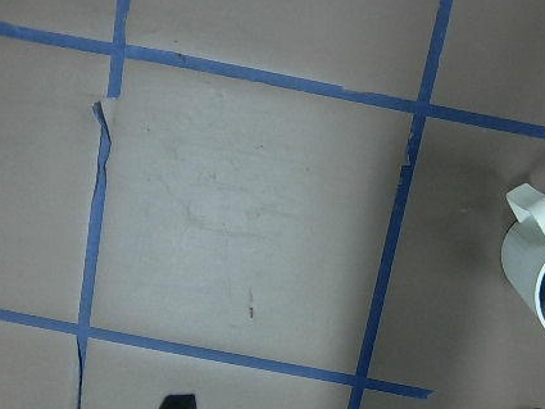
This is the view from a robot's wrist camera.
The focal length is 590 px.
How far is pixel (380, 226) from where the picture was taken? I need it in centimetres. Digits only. 48.1
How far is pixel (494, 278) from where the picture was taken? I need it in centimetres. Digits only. 48.0
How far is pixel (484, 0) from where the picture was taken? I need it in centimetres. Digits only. 43.5
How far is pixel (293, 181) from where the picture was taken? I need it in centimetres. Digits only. 48.0
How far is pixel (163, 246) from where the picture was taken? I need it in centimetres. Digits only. 50.3
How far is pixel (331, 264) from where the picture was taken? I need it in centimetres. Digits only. 49.2
